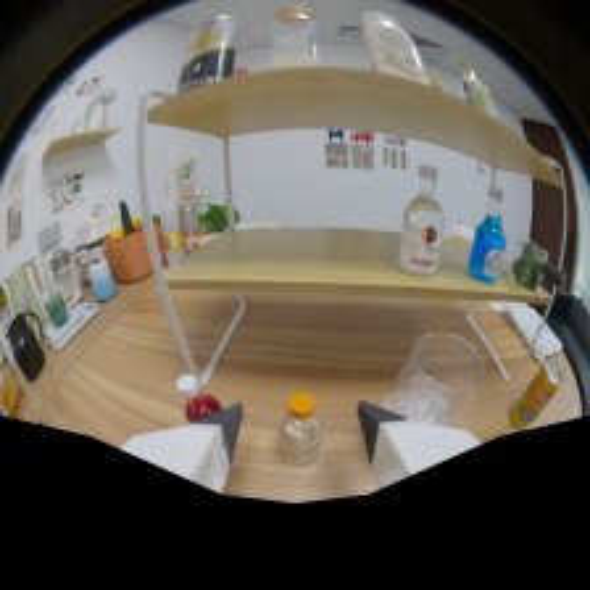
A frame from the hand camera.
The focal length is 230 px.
(1) The terracotta pot at column 133, row 251 or the spot at column 122, row 348, which one's closer?
Solution: The spot at column 122, row 348 is closest.
(2) What distance is the orange cap at column 301, row 404 from the camera at?
Solution: Looks like 149mm.
(3) Find the difference in distance from the camera, the wooden table at column 304, row 348 versus the spot at column 140, row 167.
Solution: The wooden table at column 304, row 348 is farther by 205mm.
(4) Please report the distance between the lens and the white cap at column 188, row 383.
Solution: That's 162mm.
